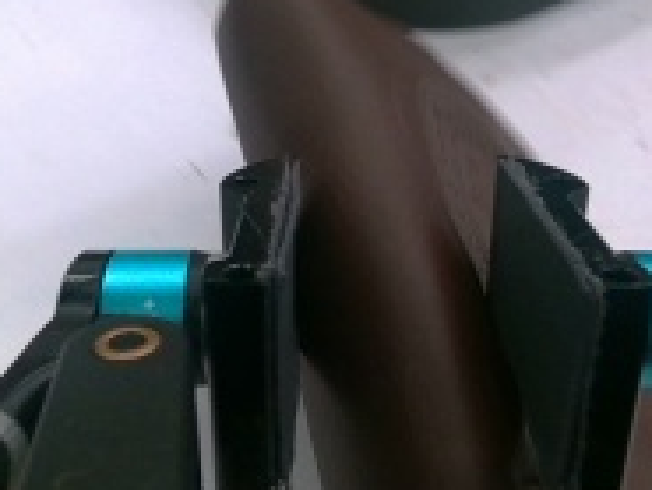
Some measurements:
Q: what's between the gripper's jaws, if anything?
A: there's a smooth, dark brown object between the jaws, though it's not clear if they're gripping it firmly.
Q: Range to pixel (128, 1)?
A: That's 23.8 centimetres.
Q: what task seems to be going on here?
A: grasping or releasing a brown object
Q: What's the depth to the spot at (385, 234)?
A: Somewhere near 10.3 centimetres.
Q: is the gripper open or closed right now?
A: the gripper is open, with a clear space between its two jaws.
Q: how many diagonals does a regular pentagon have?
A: a regular pentagon has five diagonals.
